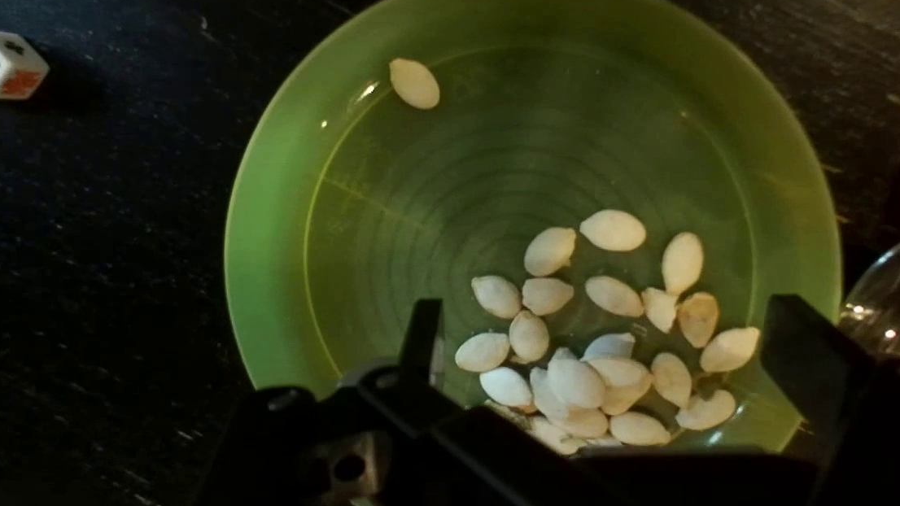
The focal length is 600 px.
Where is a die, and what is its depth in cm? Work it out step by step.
Position in the image: (10, 65)
Edge pixels: (10, 32), (10, 101)
Size in pixels = 101 − 32 = 69 px
Actual size ≈ 2.3 cm
Depth = focal length × actual size / size in pixels = 600 × 2.3 / 69 = 20.0 cm
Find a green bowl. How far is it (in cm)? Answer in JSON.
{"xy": [266, 226], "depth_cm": 19.7}
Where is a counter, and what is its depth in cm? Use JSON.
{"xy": [92, 276], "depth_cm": 22.8}
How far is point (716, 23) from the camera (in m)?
0.177
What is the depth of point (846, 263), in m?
0.185
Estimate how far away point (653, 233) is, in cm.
18.9
